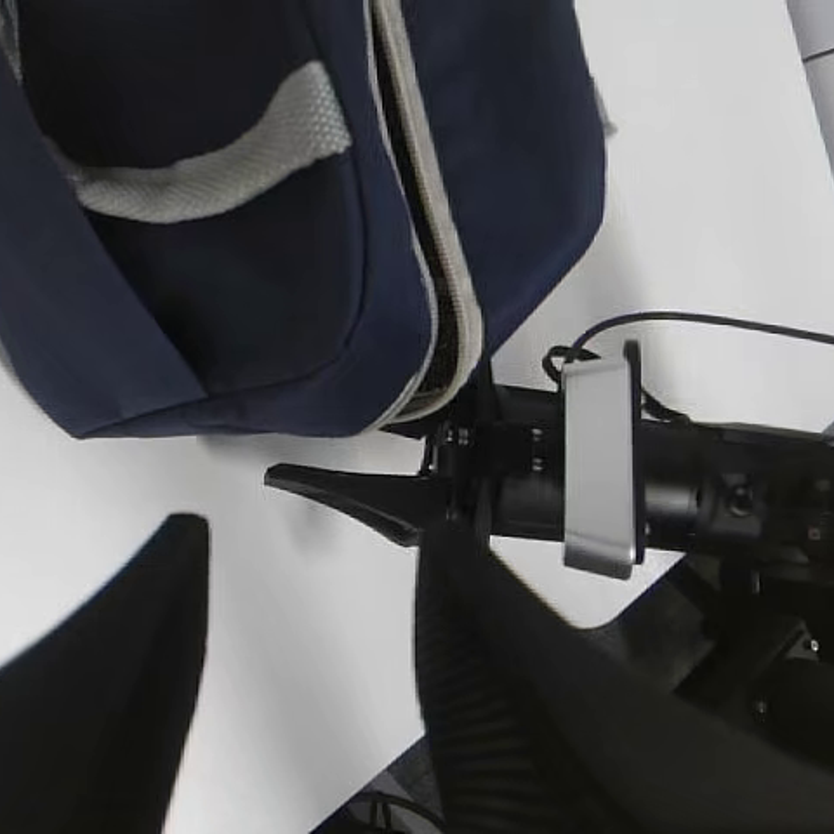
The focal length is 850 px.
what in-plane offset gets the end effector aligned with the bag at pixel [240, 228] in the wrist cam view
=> Left 1.9 centimeters, up 3.5 centimeters
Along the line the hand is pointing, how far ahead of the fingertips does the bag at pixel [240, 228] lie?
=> Approximately 10.4 centimeters
